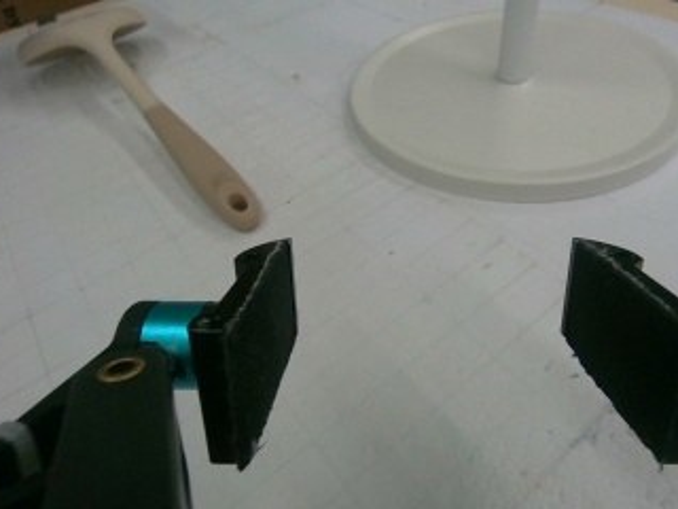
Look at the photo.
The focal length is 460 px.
- the spot at pixel (90, 340) distance from viewpoint: 0.21 m.
- the spot at pixel (98, 172) range from camera: 0.30 m.
- the spot at pixel (333, 213) depth from viewpoint: 0.24 m.
- sensor-to-spot at pixel (501, 389) distance: 0.16 m.
- deeper object, the spot at pixel (632, 51) vs the spot at pixel (265, 30): The spot at pixel (265, 30).
- the spot at pixel (159, 270) depth from viewpoint: 0.23 m.
